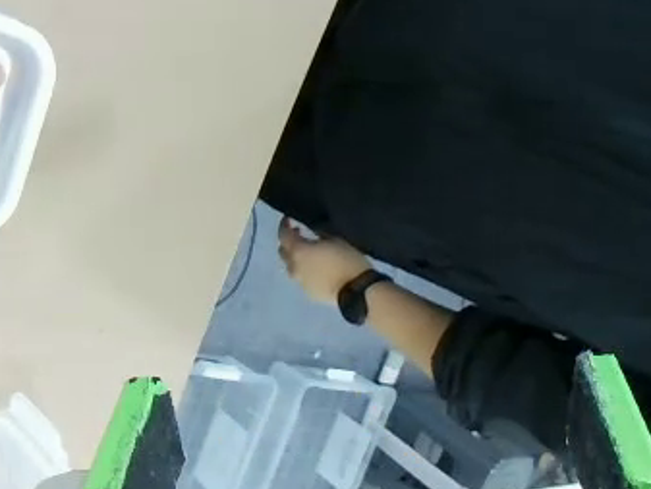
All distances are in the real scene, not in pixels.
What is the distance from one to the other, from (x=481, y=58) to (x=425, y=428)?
5.789 ft

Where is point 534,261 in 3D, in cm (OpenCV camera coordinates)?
(14.9, 1.3, 48.8)

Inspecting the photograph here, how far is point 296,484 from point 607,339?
1639 millimetres

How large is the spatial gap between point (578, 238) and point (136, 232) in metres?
0.327

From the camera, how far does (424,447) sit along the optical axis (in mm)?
2111

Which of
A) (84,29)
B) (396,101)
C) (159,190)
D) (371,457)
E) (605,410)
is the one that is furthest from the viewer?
(371,457)

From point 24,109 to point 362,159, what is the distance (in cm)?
29.7

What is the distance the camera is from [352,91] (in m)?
0.610

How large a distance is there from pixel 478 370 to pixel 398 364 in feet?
5.154

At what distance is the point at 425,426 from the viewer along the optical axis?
2.119 metres

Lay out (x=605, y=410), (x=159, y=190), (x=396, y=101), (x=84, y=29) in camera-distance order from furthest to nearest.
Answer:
(x=396, y=101) > (x=159, y=190) > (x=84, y=29) > (x=605, y=410)

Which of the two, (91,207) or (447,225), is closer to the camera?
(91,207)

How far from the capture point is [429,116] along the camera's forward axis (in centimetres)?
54.6

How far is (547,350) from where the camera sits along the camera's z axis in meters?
0.519

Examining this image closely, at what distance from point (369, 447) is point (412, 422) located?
207 mm

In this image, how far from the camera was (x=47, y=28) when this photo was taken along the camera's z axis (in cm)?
44.1

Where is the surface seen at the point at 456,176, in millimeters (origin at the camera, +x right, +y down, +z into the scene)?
(100, -52, 531)

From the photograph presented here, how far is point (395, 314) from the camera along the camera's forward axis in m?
0.643

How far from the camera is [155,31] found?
1.609 ft

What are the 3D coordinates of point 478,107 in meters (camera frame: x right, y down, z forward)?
(0.115, -0.103, 0.515)

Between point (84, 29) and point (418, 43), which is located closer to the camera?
point (84, 29)

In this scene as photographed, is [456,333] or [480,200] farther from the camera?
[456,333]

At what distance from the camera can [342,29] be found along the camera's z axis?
628mm
